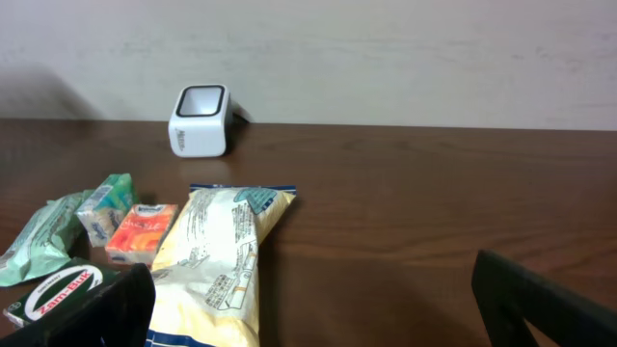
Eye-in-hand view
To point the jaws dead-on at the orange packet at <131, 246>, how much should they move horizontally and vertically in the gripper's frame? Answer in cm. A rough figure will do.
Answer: The gripper should go 17 cm to the left and 12 cm down.
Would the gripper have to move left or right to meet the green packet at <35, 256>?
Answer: From what I can see, left.
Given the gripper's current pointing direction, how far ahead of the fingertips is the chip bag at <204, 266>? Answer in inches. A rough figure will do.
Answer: Roughly 5 in ahead of the tips.
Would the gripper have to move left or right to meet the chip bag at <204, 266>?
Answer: Left, no doubt.
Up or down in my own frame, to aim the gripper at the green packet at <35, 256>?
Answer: For pointing at the green packet at <35, 256>, the required vertical shift in the gripper frame is down.
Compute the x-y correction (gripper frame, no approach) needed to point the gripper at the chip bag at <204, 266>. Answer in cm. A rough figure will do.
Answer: In the gripper frame, pointing the fingers straight at the chip bag at <204, 266> calls for a shift of 9 cm to the left and 11 cm down.
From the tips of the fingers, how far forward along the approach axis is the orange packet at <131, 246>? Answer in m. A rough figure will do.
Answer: 0.17 m more.
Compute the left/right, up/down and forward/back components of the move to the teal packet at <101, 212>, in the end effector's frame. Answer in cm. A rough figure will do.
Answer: The fingertips will meet the teal packet at <101, 212> after a gripper-frame move of 21 cm to the left, 10 cm down and 20 cm forward.
